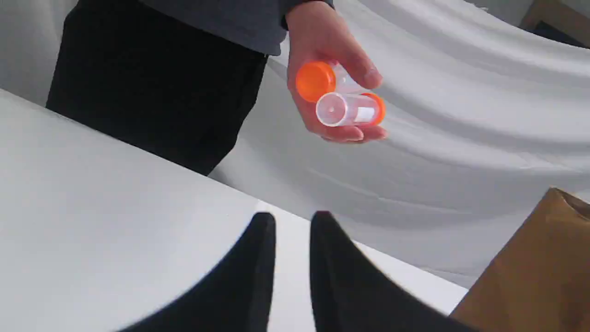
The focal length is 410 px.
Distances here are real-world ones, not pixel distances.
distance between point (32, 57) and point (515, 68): 131 centimeters
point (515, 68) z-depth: 120 centimeters
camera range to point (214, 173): 126 centimeters
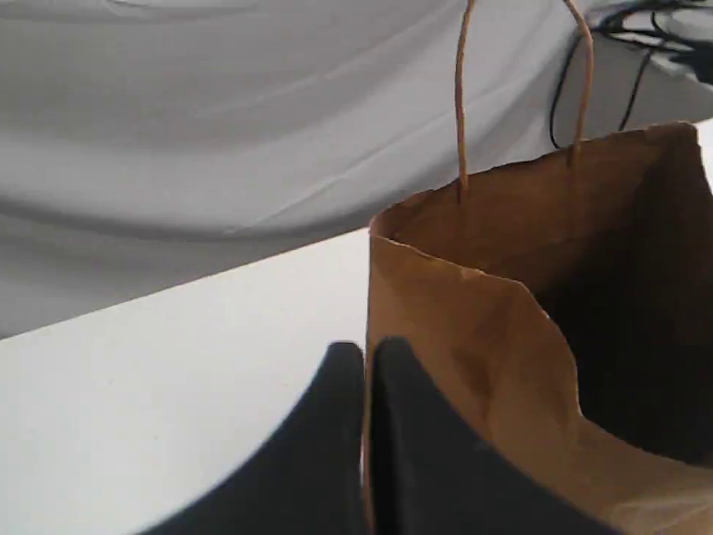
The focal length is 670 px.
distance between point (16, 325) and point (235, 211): 45 centimeters
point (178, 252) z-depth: 134 centimeters
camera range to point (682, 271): 38 centimeters
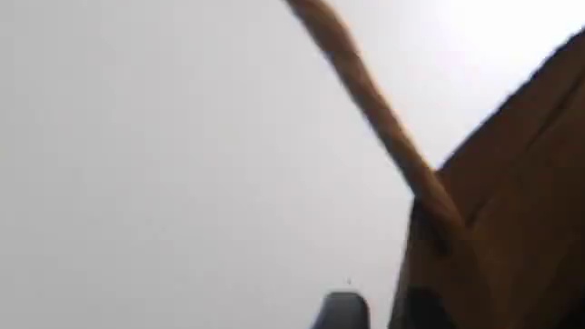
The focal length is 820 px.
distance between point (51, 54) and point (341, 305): 38 centimeters
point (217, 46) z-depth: 47 centimeters
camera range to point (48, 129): 44 centimeters
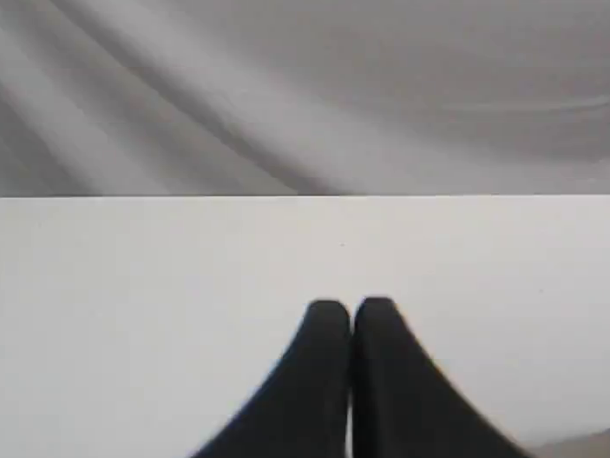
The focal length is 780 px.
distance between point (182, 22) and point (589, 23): 61 centimeters
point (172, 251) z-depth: 63 centimeters
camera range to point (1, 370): 50 centimeters
